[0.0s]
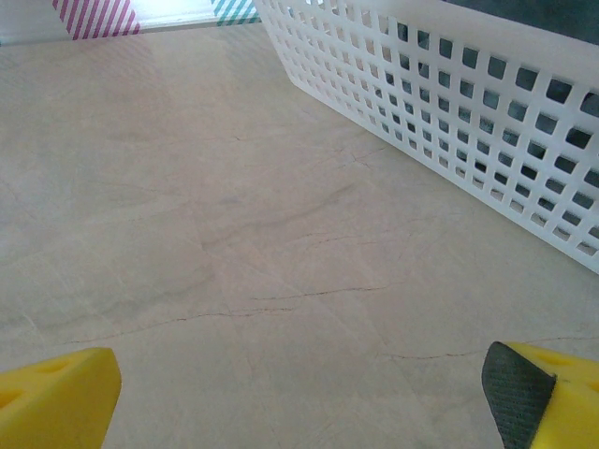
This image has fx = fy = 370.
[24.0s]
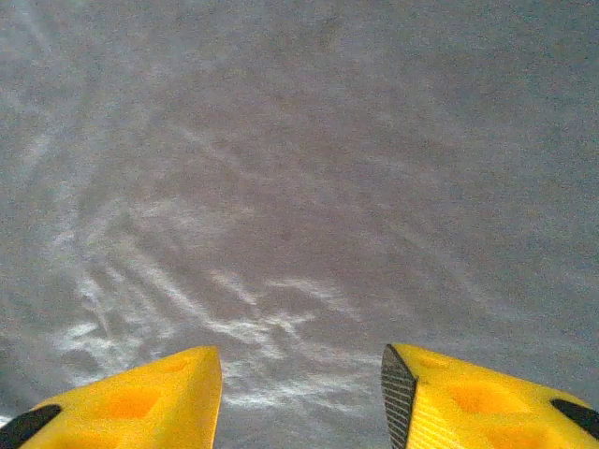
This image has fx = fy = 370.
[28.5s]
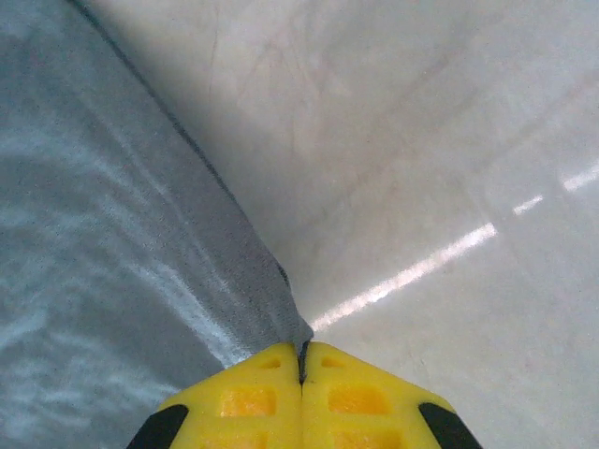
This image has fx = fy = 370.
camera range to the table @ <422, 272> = 11cm
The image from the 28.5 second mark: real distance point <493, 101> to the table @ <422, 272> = 5cm
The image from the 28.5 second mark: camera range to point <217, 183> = 12cm
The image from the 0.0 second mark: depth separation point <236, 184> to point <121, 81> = 11cm
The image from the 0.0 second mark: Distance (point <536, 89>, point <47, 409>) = 16cm
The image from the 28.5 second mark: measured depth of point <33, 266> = 15cm
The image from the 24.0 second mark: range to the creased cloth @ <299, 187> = 18cm
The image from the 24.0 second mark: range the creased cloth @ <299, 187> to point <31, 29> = 18cm
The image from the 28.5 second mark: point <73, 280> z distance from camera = 15cm
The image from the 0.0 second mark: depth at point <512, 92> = 13cm
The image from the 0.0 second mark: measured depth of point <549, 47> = 10cm
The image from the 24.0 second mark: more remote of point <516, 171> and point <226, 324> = point <226, 324>
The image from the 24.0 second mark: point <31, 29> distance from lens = 21cm
